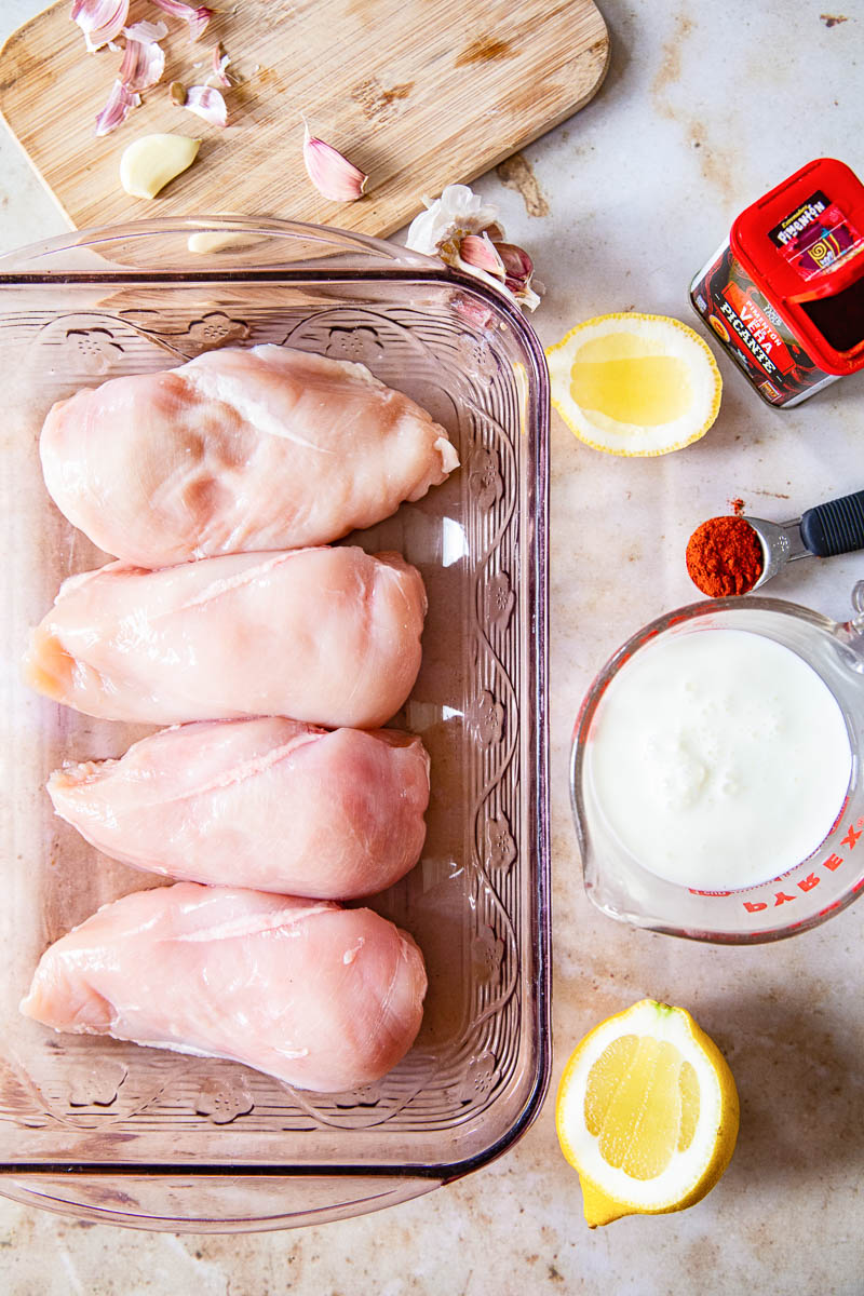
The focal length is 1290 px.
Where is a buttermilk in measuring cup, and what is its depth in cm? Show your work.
Pixel: (718, 758)
Opposite edges: (606, 688), (829, 828)
Size in the image = √((829 − 606)² + (828 − 688)²) = 263 px
Actual size ≈ 9.4 cm
Distance from the camera = focal length × actual size / size in the image = 1290 × 9.4 / 263 = 46.1 cm
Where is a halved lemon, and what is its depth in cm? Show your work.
Pixel: (647, 1114)
Opposite edges: (634, 1212), (660, 1004)
Size in the image = √((660 − 634)² + (1212 − 1004)²) = 210 px
Actual size ≈ 7.8 cm
Distance from the camera = focal length × actual size / size in the image = 1290 × 7.8 / 210 = 47.9 cm
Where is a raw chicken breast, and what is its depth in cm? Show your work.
Pixel: (239, 455)
Opposite edges: (44, 471), (444, 440)
Size in the image = √((444 − 44)² + (471 − 440)²) = 401 px
Actual size ≈ 14.8 cm
Distance from the camera = focal length × actual size / size in the image = 1290 × 14.8 / 401 = 47.6 cm
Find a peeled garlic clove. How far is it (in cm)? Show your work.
Pixel: (156, 162)
Opposite edges: (121, 183), (200, 140)
Size in the image = √((200 − 121)² + (183 − 140)²) = 90 px
Actual size ≈ 3.5 cm
Distance from the camera = focal length × actual size / size in the image = 1290 × 3.5 / 90 = 50.2 cm
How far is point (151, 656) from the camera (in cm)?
48.2
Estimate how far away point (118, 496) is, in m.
0.473
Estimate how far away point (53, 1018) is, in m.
0.482
